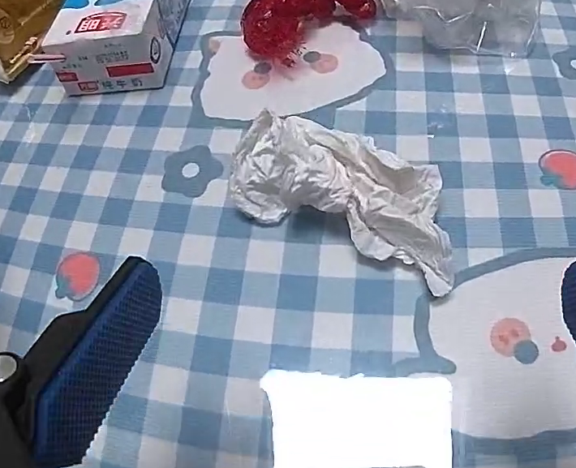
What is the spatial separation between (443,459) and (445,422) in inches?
0.56

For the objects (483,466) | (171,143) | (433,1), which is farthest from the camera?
(171,143)

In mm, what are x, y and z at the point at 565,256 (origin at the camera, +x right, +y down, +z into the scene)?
(114, 14, 186)

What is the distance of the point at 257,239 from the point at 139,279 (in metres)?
0.106

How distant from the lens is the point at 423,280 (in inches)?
7.57

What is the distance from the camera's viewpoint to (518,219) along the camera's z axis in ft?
0.650

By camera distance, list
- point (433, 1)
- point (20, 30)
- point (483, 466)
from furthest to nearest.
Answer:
point (20, 30)
point (433, 1)
point (483, 466)

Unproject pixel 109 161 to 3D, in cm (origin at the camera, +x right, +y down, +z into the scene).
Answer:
(-9.2, -3.3, 24.3)

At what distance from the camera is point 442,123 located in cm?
22.8

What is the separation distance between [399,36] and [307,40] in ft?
0.174

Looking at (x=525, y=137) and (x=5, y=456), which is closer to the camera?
(x=5, y=456)

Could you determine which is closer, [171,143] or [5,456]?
[5,456]

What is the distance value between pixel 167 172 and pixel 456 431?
16.8 centimetres

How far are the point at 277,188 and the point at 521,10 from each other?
0.164 m

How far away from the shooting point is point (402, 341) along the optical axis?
18.2 cm

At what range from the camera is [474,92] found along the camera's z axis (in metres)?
0.235

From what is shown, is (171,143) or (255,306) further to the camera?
(171,143)

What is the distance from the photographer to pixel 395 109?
0.236 metres

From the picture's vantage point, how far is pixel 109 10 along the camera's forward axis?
24.3 cm

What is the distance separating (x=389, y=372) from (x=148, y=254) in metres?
0.111

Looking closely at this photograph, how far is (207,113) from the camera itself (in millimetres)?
251

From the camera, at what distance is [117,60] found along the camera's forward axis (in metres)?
0.245

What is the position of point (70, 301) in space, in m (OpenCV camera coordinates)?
(-0.096, 0.033, 0.207)
